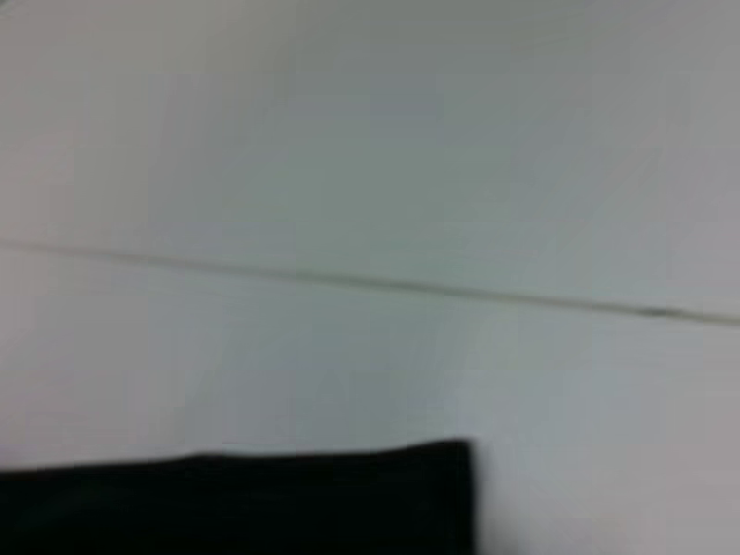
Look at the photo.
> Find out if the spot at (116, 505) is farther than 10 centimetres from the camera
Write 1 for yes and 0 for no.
1
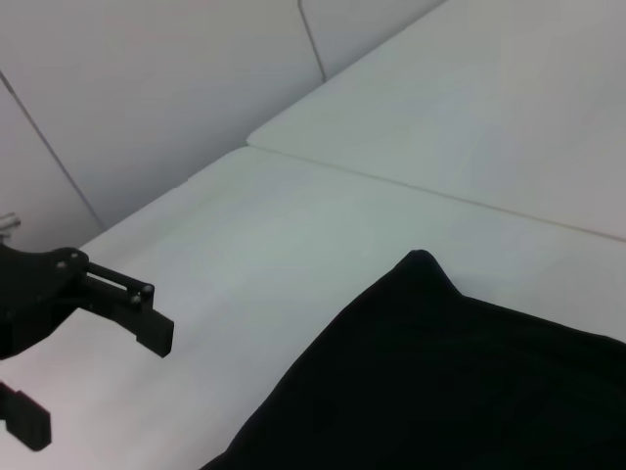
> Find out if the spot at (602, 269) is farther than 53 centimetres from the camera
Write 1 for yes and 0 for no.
0
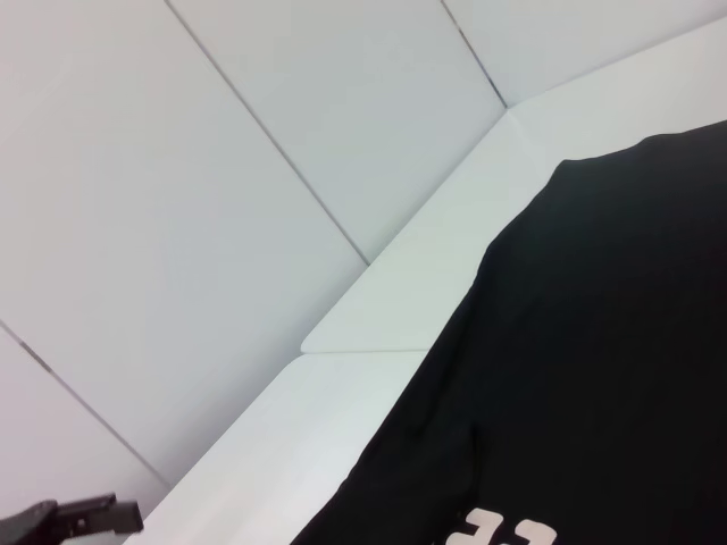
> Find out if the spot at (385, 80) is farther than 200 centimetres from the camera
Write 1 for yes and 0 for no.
0
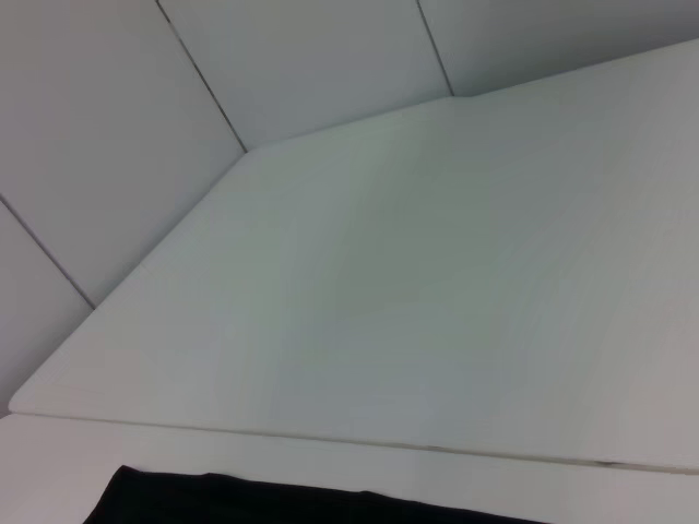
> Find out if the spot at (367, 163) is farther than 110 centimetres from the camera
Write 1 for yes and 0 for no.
0
